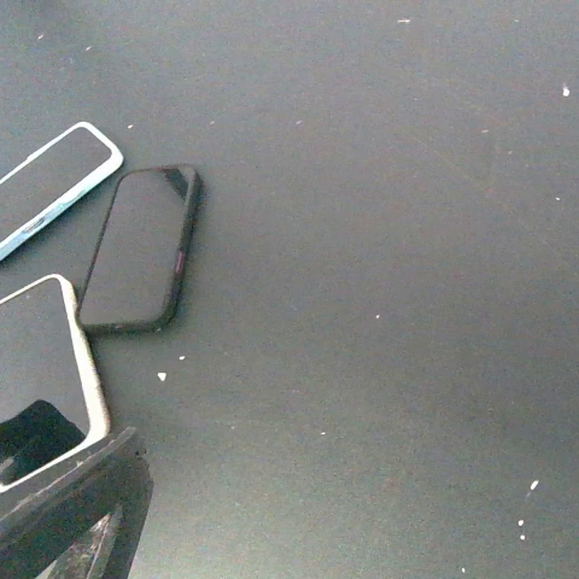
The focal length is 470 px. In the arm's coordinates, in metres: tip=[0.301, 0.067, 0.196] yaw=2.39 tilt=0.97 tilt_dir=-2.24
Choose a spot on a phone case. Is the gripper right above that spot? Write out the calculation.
Phone case: pixel (42, 191)
Where the gripper would land: (412, 519)
Gap right in the image: about -0.314 m
Gap up in the image: about 0.265 m
Image right, in the arm's axes = (cos(yaw), sin(yaw)) = (cos(2.39), sin(2.39)) = (-0.731, 0.683)
Image up, in the arm's axes = (-sin(yaw), cos(yaw)) = (-0.683, -0.731)
Move = gap right * image right + gap up * image up = -0.314 * (-0.731, 0.683) + 0.265 * (-0.683, -0.731) = (0.049, -0.408) m
Target = tip + move = (0.301, 0.067) + (0.049, -0.408) = (0.350, -0.341) m
Length of the move = sqrt(0.049^2 + (-0.408)^2) = 0.411 m
Lined up (within 0.02 m)? 0.411 >= 0.02, so no
